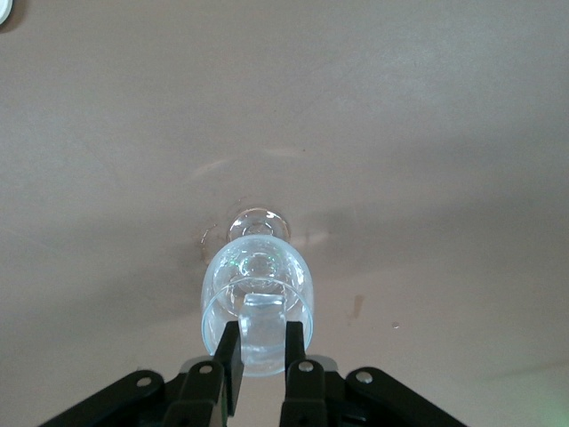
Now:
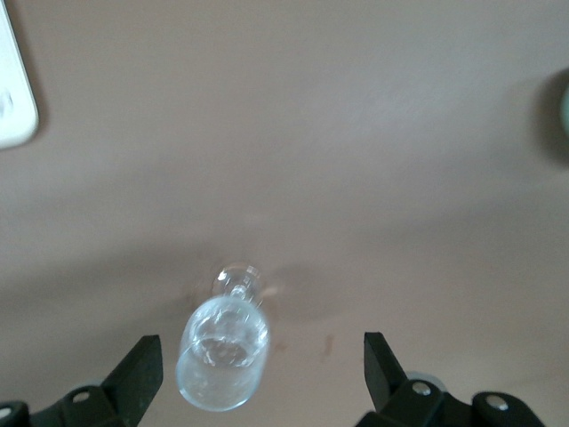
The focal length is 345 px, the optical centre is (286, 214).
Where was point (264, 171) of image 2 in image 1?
[295, 97]
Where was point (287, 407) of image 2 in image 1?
hidden
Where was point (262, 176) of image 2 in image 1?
[293, 103]
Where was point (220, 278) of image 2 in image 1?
[236, 224]
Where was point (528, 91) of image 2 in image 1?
out of view
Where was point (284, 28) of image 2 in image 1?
out of view
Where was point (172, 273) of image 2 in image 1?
[179, 216]
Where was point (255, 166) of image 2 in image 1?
[285, 90]
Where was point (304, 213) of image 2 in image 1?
[339, 152]
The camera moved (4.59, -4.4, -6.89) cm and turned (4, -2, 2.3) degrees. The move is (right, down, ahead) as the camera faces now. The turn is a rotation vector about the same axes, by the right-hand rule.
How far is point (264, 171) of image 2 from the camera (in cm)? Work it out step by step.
In image 1: (295, 97)
Lens distortion: small
With the camera's turn undone = (295, 97) rotated by (-4, 2, -2.3) degrees = (303, 123)
Disparity in y = 123 - 171 = -48 px
Pixels from centre = 123 - 214 = -91 px
Depth = (focal length × move down - pixels from centre × move ahead) / disparity = (345 × (-4.4) - (-91) × (-6.89)) / (-48) = (-1518 - 626.99) / (-48) = -2144.99 / (-48) = 44.7 cm
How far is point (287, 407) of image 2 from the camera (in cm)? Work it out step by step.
In image 1: hidden, so can't triangulate
Depth by eye ≈ 47.7 cm
